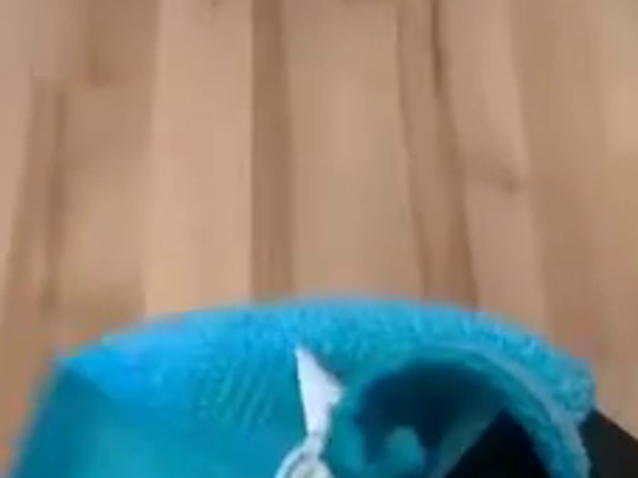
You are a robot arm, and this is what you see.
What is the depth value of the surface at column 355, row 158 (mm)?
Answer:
Roughly 437 mm from the viewpoint.
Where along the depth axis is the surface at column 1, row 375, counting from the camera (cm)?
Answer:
Depth: 39.2 cm.
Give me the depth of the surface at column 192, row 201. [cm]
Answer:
Close to 42.7 cm.
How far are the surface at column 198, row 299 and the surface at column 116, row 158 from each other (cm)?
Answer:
8.0 cm
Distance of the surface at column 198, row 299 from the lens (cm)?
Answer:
Estimated at 40.6 cm.
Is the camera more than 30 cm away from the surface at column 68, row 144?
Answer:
Yes.
